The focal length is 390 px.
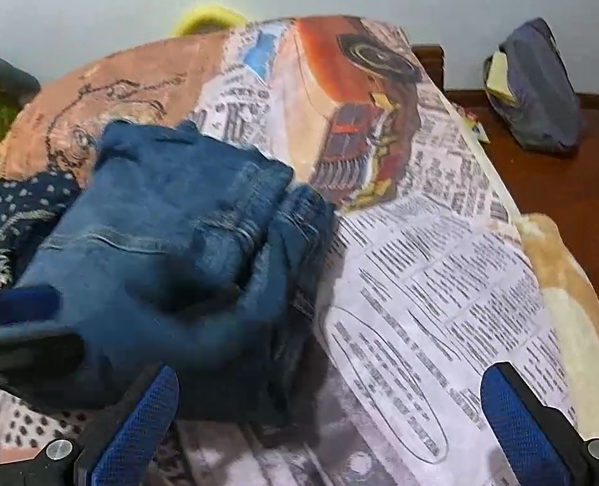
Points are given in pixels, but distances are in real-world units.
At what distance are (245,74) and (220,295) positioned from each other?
0.405 meters

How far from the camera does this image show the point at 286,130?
47.7 centimetres

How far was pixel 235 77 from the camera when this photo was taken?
0.512 meters

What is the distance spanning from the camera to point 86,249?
0.805ft

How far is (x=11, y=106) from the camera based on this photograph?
1.344 meters

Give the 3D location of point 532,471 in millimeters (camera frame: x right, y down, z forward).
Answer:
(53, 52, 67)

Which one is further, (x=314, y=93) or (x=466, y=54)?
(x=466, y=54)

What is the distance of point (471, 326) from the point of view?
22.9cm

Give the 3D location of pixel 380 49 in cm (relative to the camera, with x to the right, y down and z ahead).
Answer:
(13.2, -33.0, 59.7)

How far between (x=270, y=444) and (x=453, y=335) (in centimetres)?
13.1

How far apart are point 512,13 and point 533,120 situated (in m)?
0.438

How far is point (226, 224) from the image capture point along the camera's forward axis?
0.235 metres

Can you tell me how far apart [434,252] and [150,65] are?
2.022 feet

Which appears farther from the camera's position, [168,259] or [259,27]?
[259,27]

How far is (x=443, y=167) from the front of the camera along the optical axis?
39.4 centimetres

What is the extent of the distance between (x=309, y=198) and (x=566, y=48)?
1.567 meters

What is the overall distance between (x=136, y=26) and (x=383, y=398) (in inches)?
60.11

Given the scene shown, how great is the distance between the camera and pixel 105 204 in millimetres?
291

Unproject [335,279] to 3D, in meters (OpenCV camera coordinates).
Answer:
(0.026, 0.027, 0.285)

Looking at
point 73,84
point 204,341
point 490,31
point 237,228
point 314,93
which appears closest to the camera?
point 204,341

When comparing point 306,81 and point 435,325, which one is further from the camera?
point 306,81

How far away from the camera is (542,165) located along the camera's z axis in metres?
1.110

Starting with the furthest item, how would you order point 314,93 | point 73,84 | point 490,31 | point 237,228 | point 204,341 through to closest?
point 490,31 → point 73,84 → point 314,93 → point 237,228 → point 204,341
